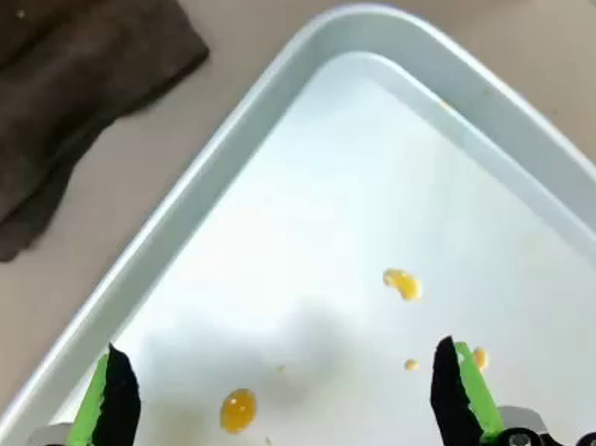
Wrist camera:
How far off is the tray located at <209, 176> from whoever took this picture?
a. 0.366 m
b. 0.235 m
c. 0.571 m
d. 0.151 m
b. 0.235 m
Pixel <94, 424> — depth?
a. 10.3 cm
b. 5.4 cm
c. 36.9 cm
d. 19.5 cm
a. 10.3 cm
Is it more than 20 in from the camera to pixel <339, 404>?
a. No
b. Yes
a. No
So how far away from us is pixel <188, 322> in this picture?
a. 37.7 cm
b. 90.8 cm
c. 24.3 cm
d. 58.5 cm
c. 24.3 cm
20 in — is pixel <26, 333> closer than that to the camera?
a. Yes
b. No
a. Yes
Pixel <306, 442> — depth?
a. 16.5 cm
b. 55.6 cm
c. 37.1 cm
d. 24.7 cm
d. 24.7 cm
